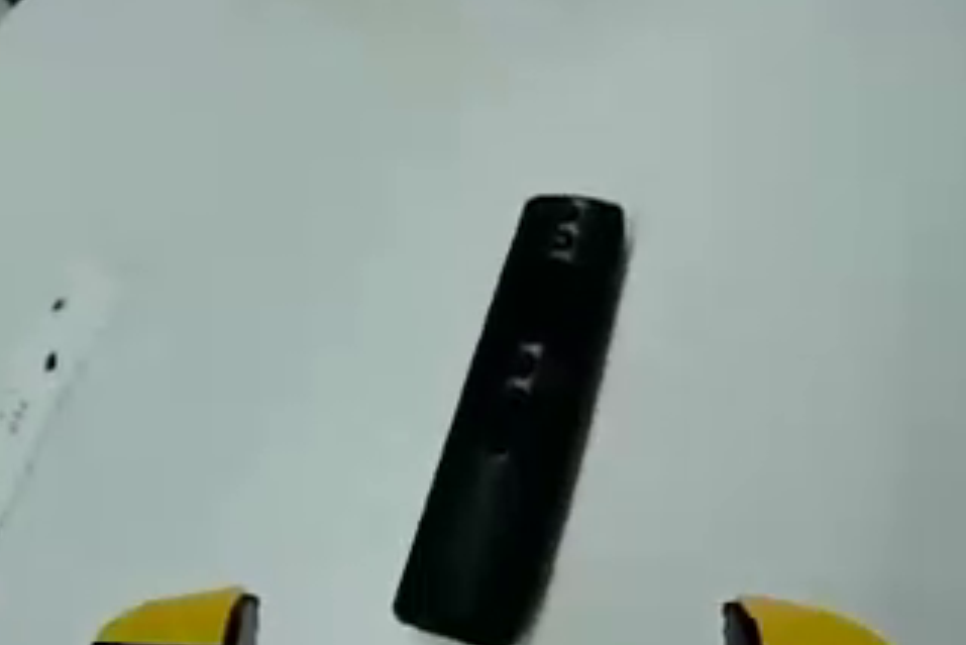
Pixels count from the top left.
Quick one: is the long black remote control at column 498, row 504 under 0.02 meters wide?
No
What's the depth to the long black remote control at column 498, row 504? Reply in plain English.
The long black remote control at column 498, row 504 sits 6.9 inches from the camera.
